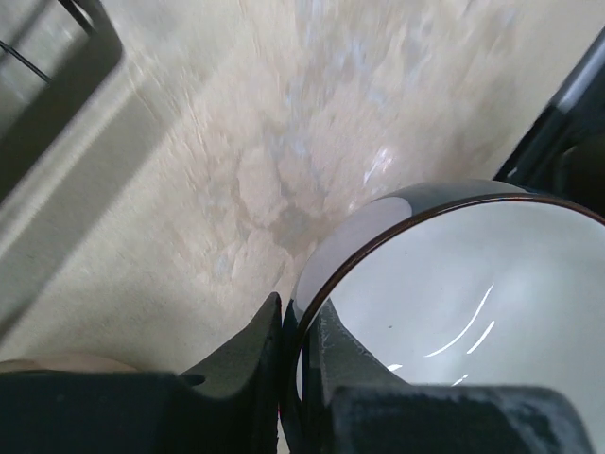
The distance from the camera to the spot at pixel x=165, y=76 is 21.0 cm.
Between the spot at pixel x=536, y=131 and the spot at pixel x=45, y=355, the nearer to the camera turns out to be the spot at pixel x=45, y=355.
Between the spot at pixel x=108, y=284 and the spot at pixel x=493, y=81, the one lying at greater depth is the spot at pixel x=493, y=81.
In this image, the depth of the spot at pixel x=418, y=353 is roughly 15.5 cm.
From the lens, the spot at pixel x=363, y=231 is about 10.5 cm away.
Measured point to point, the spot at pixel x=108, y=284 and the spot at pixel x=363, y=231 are 16.0 cm apart.
